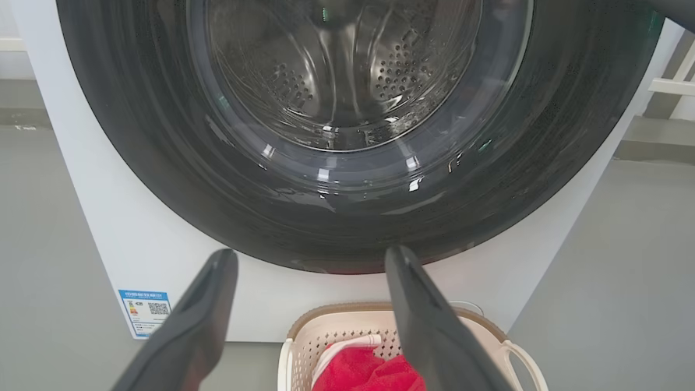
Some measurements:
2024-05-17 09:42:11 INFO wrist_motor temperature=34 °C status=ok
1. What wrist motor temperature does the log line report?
34 °C
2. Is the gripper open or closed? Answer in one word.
Open
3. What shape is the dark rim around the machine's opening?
The dark rim is round, like a ring.
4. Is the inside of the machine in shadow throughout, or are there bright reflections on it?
There are bright reflections on the shiny surfaces inside it.
5. Point x=194, y=126 or point x=343, y=231, farther from camera?
Looks like point x=343, y=231.
